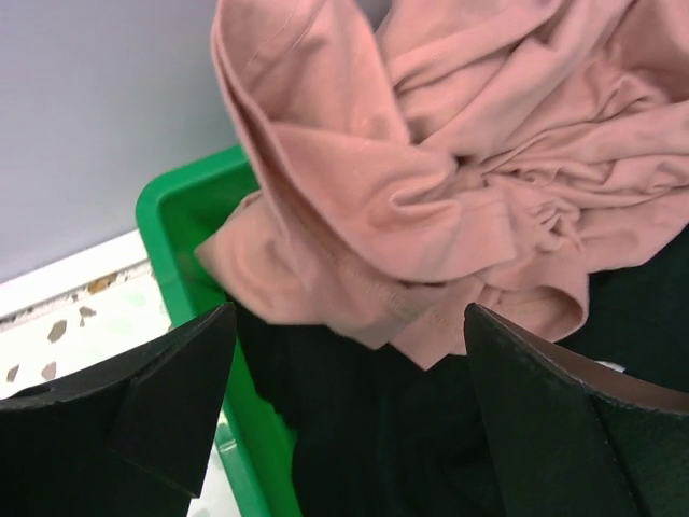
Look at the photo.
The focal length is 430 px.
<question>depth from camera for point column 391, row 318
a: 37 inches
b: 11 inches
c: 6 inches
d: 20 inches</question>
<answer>c</answer>
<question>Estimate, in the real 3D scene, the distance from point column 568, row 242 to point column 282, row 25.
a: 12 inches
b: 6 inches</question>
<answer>b</answer>
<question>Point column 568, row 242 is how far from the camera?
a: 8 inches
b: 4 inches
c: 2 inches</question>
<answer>a</answer>
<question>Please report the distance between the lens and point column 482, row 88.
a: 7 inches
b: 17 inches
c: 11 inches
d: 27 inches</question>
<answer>a</answer>
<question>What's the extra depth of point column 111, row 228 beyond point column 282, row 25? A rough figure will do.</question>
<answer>4 inches.</answer>
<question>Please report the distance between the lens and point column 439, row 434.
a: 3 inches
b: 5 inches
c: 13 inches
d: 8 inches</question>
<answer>d</answer>
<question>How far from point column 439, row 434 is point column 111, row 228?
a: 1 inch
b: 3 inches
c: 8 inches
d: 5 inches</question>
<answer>c</answer>
